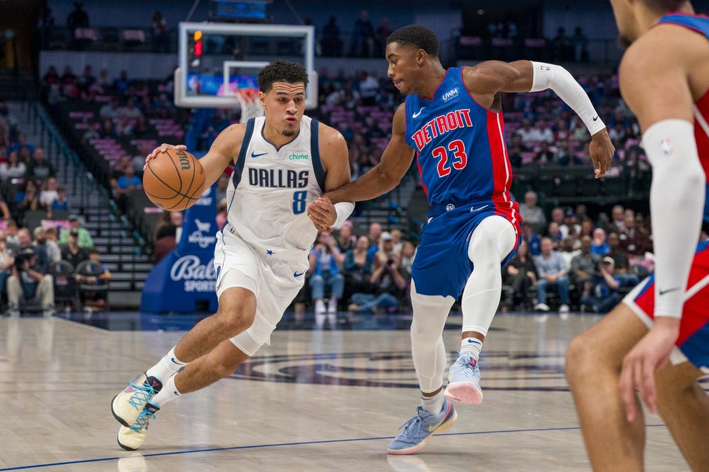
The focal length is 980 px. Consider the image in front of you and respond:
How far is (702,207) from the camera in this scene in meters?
2.34

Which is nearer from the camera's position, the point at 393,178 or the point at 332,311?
the point at 393,178

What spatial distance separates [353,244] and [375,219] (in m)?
4.07

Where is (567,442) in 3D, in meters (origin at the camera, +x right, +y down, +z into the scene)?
(1.10, 1.07, 5.05)

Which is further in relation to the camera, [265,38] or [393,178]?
[265,38]

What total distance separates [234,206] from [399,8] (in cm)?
2552

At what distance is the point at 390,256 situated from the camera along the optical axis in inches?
606

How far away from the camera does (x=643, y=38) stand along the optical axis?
2491mm

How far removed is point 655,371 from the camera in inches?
91.7

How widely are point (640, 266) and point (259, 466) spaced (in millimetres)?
13077

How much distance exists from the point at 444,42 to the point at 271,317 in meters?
24.2

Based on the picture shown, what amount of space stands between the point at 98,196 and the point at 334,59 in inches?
374

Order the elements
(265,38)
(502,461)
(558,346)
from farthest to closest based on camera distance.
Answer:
(265,38) → (558,346) → (502,461)

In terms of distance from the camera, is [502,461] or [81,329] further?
[81,329]

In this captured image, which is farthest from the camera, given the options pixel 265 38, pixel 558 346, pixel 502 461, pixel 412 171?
pixel 412 171

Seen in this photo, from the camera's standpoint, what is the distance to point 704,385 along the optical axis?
7244 mm

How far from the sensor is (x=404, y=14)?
2987cm

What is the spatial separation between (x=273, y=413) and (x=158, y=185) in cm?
170

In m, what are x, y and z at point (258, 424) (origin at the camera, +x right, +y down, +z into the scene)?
(-0.55, 1.08, 5.57)

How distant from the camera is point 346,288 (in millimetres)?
15440

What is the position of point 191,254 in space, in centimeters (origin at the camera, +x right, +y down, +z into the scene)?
(-237, 27, 1420)

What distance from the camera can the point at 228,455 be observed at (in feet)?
15.2

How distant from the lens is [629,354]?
2375 mm
